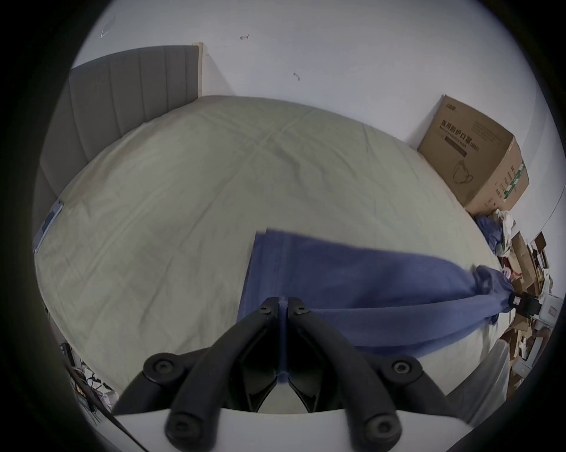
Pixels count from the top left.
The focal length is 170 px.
Q: Any idea how far the surface at (386, 187) is from the blue shirt at (366, 285)?
(A) 458mm (B) 277mm
A: B
Q: What is the depth value of the surface at (386, 187)?
(A) 3093mm (B) 719mm (C) 1491mm (D) 347mm
A: D
Q: Depth ordering question: the surface at (348, 164) in front of the blue shirt at (366, 285) relative to the camera?
(A) No (B) Yes
A: A
